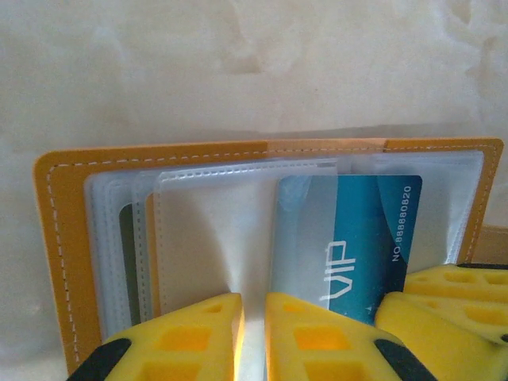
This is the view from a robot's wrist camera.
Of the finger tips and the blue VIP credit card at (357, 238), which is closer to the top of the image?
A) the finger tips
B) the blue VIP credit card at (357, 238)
B
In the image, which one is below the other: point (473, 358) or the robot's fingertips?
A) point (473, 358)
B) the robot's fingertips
A
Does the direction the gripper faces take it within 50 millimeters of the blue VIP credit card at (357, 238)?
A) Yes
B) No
A
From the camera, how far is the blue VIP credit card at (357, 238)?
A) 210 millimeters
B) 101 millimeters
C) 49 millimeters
B
